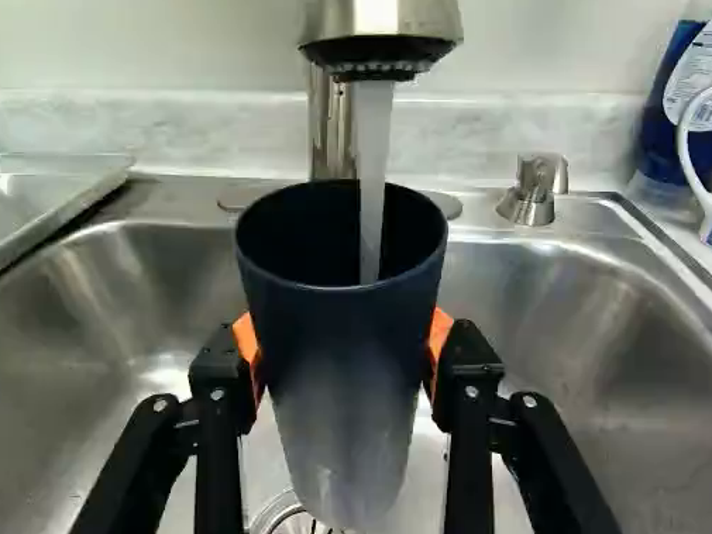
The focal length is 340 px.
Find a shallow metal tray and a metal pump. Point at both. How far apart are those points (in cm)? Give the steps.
Shallow metal tray: at (6, 219), depth: about 34.7 cm
Metal pump: at (529, 193), depth: about 32.4 cm
Difference in the image plane: about 53.2 cm
Depth difference = 34.7 - 32.4 = 2.3 cm
Total distance = sqrt(difference in the image plane^2 + depth difference^2) = sqrt(53.2^2 + 2.3^2) = 53.2 cm
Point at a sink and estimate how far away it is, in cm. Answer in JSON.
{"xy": [90, 361], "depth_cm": 34.9}
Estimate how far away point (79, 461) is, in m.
0.329
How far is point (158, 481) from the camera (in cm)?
11.0
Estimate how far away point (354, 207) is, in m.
0.138
